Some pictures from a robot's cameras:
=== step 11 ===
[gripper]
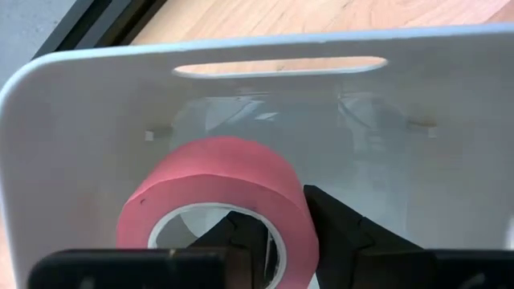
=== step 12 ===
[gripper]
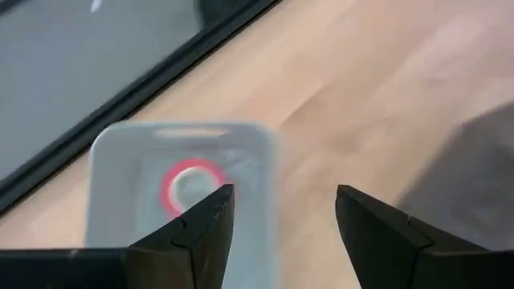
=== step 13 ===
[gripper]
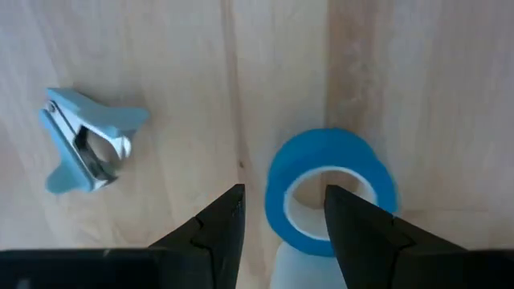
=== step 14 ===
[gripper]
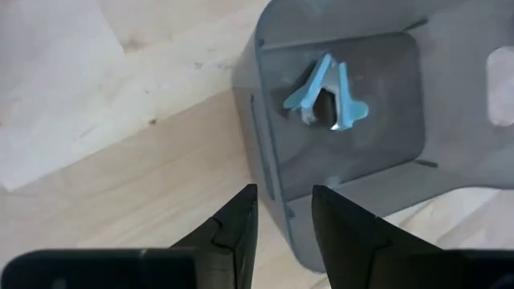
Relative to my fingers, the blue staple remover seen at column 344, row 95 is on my right.
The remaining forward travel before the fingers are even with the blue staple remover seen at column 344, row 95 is 99 mm.
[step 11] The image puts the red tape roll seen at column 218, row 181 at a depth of 72 mm.
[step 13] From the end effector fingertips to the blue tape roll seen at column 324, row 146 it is 31 mm.
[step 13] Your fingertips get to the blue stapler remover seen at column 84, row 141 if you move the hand 103 mm left, 11 mm up and 33 mm forward.
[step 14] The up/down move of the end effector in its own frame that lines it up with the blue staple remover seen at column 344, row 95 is 26 mm up.
